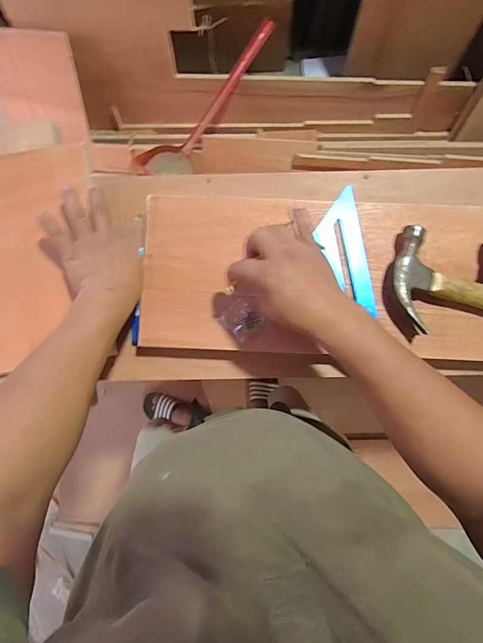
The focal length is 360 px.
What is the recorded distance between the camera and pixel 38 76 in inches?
47.65

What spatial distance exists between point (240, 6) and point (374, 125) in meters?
0.654

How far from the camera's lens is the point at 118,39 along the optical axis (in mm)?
1243

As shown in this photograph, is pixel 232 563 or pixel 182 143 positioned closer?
pixel 232 563

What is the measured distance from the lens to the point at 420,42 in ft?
4.012

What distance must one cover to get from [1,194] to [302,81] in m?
1.279

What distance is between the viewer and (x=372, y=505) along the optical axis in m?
0.247

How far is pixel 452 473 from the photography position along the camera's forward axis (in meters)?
0.328

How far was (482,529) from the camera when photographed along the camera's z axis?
31.9 centimetres

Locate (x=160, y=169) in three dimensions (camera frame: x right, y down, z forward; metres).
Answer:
(-0.307, -0.573, 1.369)

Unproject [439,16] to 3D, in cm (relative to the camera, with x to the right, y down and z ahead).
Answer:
(62.8, -96.7, 114.9)

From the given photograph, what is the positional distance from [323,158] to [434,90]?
1.537 ft

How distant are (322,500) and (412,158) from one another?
1.462m

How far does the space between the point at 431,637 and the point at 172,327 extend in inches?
15.46

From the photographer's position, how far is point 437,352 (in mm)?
477

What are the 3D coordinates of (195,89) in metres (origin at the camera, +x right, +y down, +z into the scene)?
(-0.178, -0.898, 1.401)

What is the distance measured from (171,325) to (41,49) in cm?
121.7

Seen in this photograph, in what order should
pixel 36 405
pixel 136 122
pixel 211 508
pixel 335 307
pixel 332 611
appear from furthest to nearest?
1. pixel 136 122
2. pixel 335 307
3. pixel 36 405
4. pixel 211 508
5. pixel 332 611

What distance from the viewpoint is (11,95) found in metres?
1.251

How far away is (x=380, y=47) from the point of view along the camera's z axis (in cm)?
128.8

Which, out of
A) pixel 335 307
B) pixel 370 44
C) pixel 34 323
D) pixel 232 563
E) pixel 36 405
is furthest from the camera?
pixel 370 44

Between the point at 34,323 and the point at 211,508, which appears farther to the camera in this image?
the point at 34,323

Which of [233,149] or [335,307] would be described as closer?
[335,307]
